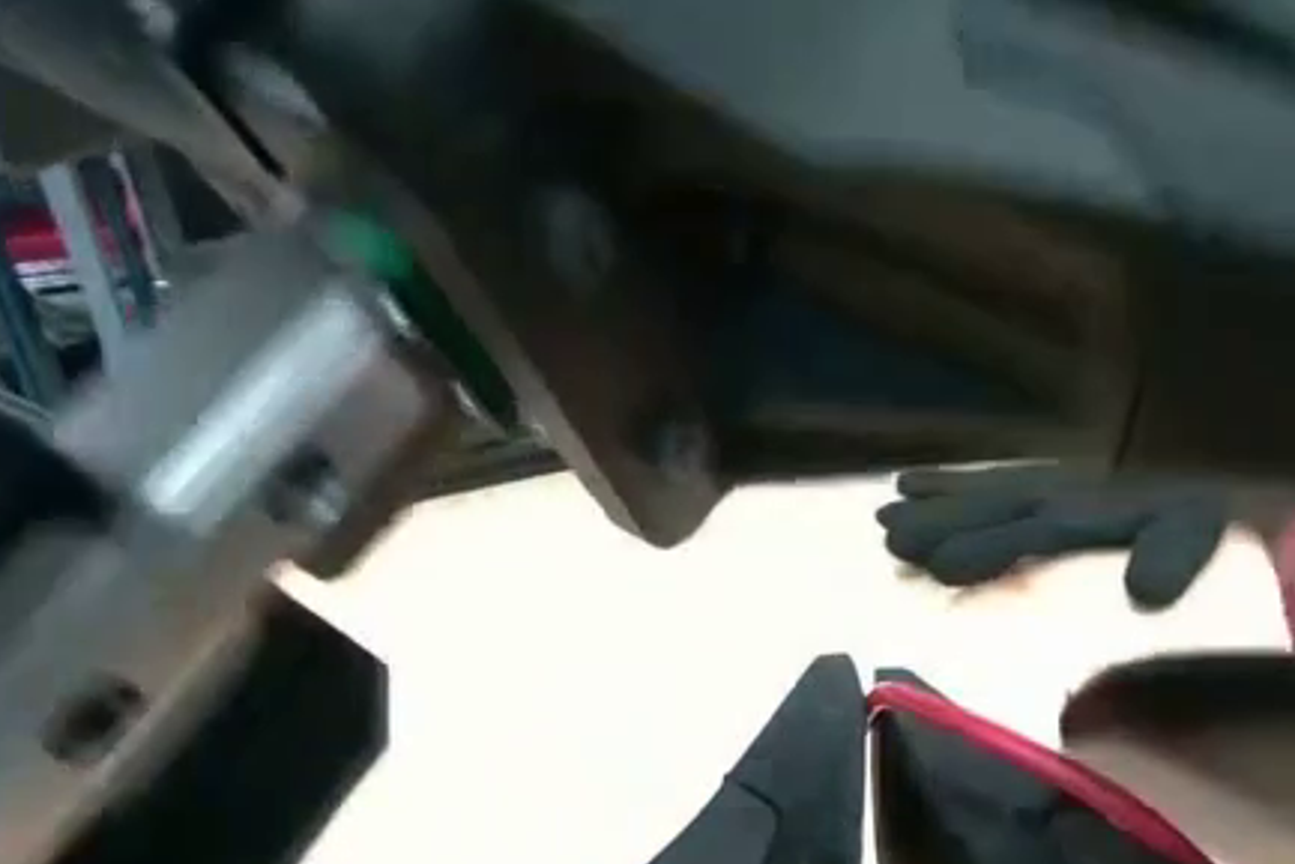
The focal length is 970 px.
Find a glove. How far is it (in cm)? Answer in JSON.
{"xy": [982, 518], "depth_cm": 41.4}
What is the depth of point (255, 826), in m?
0.085
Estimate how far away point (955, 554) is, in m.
0.393
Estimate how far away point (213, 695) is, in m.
0.084
